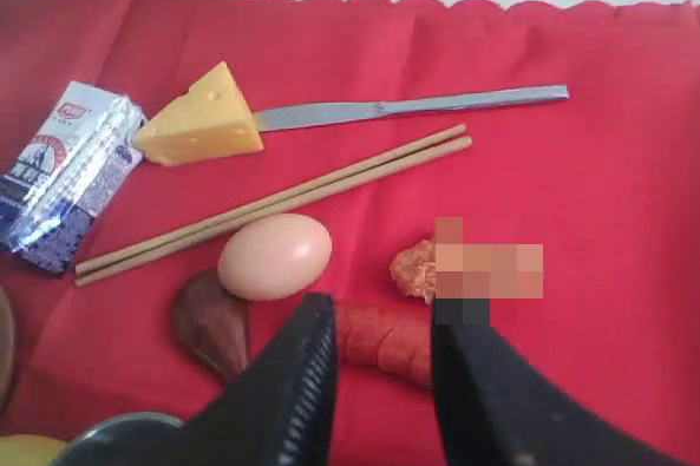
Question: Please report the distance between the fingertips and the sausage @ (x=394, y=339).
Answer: roughly 154 mm

